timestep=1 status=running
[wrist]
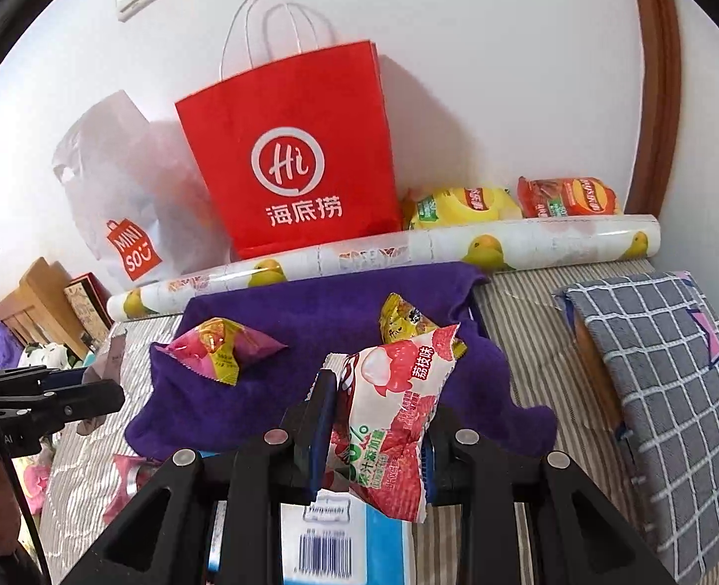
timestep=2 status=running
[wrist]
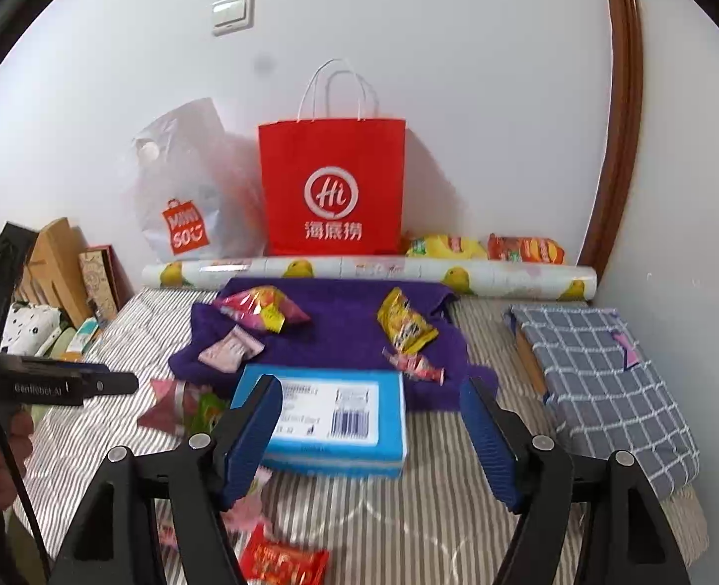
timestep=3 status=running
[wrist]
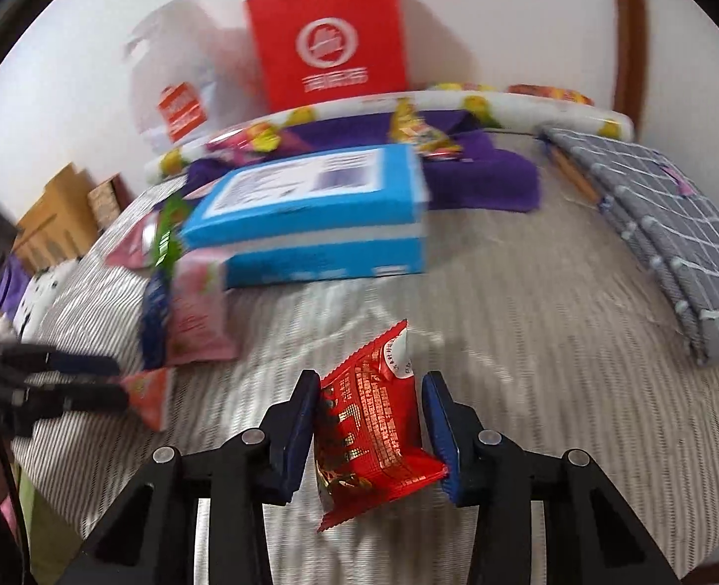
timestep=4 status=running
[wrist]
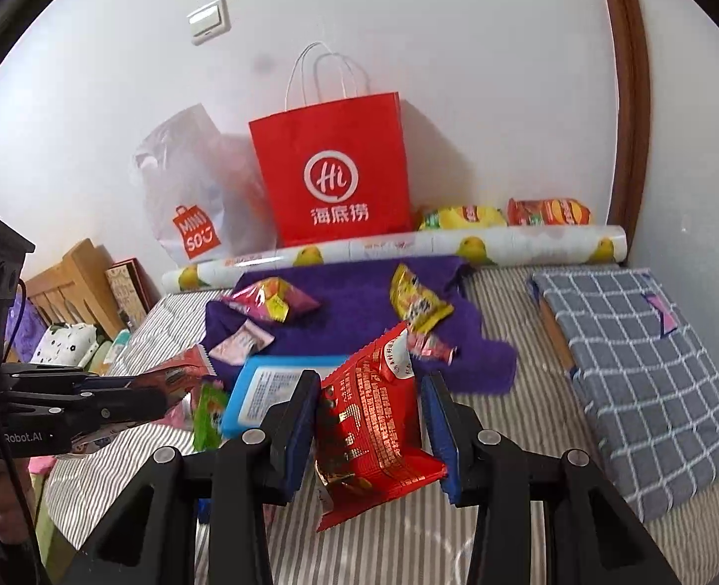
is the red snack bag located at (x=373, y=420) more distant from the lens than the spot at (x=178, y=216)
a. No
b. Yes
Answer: a
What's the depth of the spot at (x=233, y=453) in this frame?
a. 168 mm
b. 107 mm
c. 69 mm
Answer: c
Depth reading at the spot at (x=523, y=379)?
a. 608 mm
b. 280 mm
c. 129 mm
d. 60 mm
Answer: b
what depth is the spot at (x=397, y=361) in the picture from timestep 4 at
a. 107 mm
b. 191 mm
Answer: a
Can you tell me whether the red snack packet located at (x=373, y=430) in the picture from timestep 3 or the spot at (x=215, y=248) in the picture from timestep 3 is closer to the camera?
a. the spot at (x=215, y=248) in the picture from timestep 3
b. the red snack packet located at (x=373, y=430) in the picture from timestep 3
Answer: b
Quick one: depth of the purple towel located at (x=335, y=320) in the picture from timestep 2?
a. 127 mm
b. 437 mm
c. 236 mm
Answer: b
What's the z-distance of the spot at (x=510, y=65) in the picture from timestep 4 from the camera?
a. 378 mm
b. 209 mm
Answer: a
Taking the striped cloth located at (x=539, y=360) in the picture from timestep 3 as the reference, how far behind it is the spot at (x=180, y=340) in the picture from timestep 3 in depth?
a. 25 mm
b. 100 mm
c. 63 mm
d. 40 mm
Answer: a
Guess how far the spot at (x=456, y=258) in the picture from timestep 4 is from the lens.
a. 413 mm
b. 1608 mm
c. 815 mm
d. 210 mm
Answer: a
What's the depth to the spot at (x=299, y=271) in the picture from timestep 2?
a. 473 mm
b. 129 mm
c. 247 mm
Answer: a
